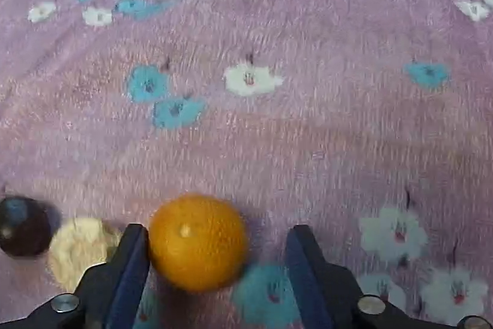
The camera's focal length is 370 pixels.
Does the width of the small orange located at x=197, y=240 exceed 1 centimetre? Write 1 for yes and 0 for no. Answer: 1
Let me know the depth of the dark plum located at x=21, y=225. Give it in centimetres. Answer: 13 centimetres.
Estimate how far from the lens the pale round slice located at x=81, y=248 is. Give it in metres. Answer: I'd say 0.12 metres.
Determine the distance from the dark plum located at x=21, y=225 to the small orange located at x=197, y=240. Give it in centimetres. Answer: It comes to 7 centimetres.
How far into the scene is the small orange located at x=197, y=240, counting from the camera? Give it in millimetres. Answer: 104 millimetres or so.
